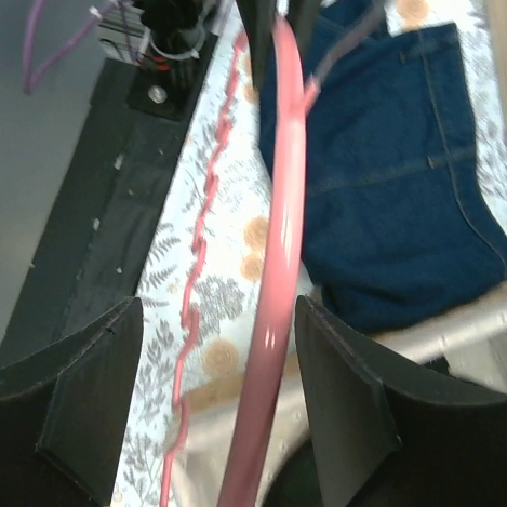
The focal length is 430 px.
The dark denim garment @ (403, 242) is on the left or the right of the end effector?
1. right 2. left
1. right
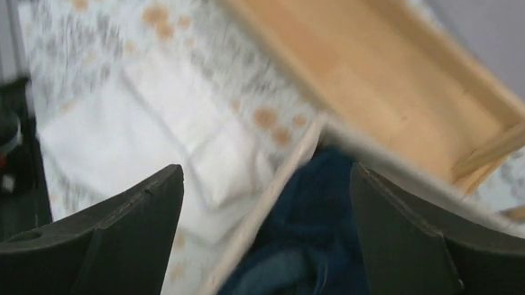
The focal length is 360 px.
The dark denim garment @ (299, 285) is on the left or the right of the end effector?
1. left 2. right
2. right
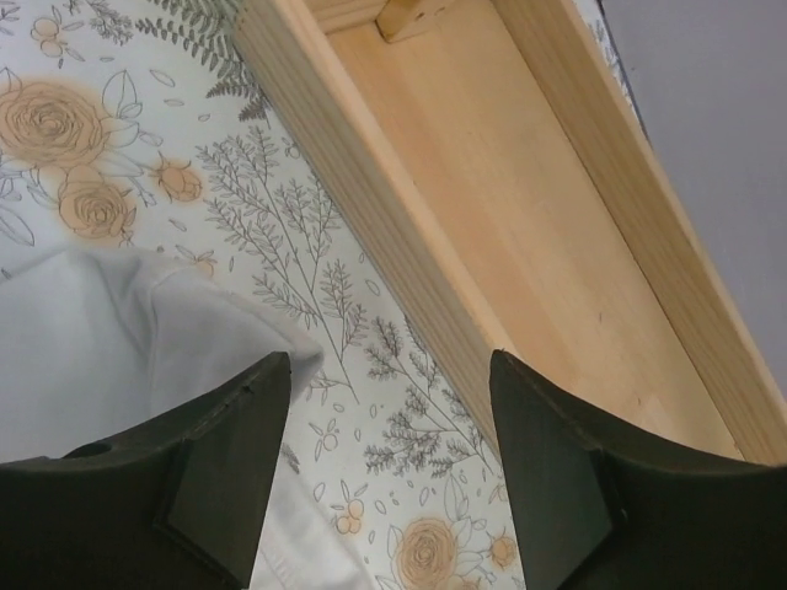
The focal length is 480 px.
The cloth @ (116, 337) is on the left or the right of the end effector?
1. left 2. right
1. left
